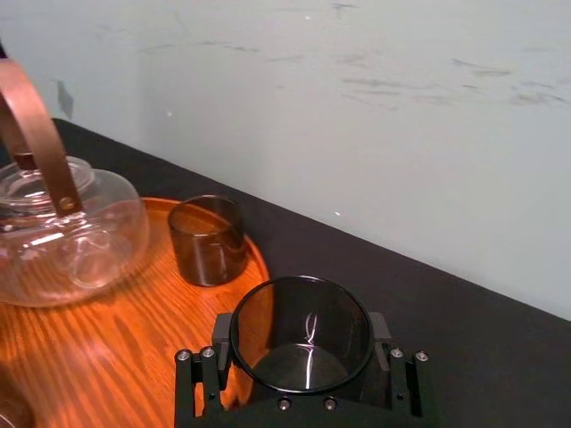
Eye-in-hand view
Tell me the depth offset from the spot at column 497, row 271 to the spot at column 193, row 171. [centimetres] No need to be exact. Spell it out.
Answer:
Twenty-three centimetres
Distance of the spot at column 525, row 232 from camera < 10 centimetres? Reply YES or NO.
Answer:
NO
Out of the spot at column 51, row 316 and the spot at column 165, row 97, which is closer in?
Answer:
The spot at column 51, row 316
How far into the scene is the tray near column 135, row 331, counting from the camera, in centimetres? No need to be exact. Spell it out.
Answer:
Twenty-eight centimetres
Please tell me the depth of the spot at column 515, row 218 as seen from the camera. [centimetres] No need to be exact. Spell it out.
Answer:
Thirty centimetres
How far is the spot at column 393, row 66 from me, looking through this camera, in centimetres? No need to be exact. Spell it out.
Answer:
Thirty centimetres
